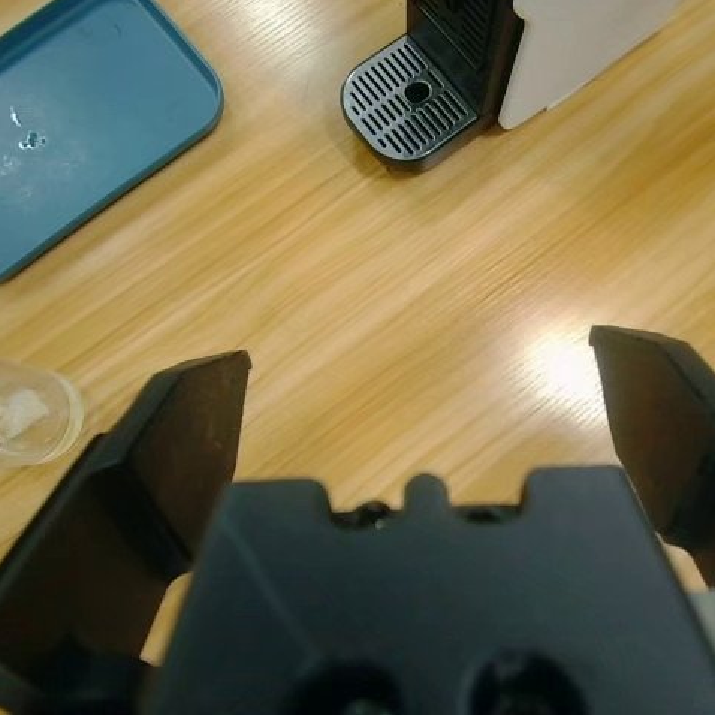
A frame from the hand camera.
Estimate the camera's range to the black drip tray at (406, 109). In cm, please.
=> I'd estimate 31.6cm.
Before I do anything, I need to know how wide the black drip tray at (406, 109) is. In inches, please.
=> Something like 3.5in.
